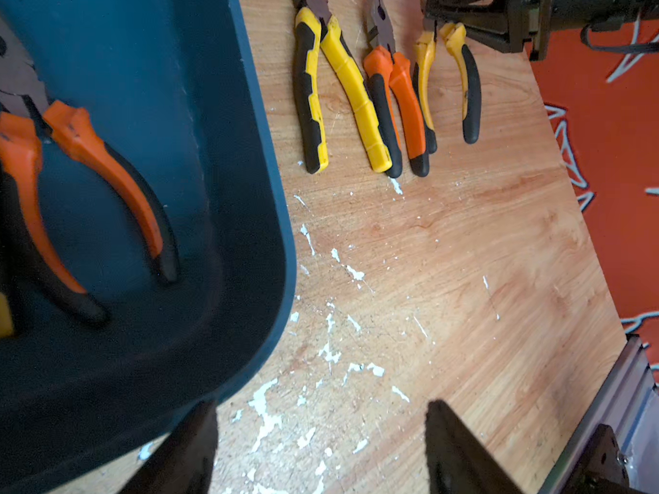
[request] Depth reading at the spot at pixel column 361, row 402? Tell me briefly.
[reply] Its depth is about 22.5 cm.
[request] Not the pixel distance, the real one: how far is the spot at pixel column 94, row 9 from the spot at pixel column 223, row 147? Tell me briefly.
[reply] Around 10.2 cm.
[request] How far is the spot at pixel column 447, row 275 located from the spot at pixel column 63, row 235? Tell me briefly.
[reply] They're about 28.2 cm apart.
[request] What depth does the camera see the spot at pixel column 94, row 9 at? Tell me briefly.
[reply] Maybe 16.5 cm.
